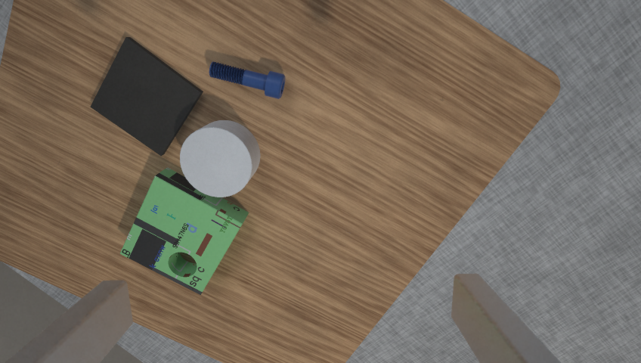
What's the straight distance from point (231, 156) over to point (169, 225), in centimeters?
7.4
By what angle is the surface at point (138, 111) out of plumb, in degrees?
90
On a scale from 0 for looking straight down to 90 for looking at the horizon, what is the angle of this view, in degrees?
21
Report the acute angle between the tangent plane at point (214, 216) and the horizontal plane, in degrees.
0
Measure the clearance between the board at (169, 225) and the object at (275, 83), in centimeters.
7.5
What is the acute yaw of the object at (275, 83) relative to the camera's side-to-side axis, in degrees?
13
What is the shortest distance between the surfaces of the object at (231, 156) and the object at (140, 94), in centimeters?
1.2
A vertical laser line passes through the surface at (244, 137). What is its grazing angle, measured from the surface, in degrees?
0
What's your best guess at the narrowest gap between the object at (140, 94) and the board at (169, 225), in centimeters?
1.0
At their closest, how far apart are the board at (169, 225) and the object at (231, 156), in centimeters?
0.9
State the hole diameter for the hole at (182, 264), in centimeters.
2.1
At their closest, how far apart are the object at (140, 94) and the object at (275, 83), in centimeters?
1.4
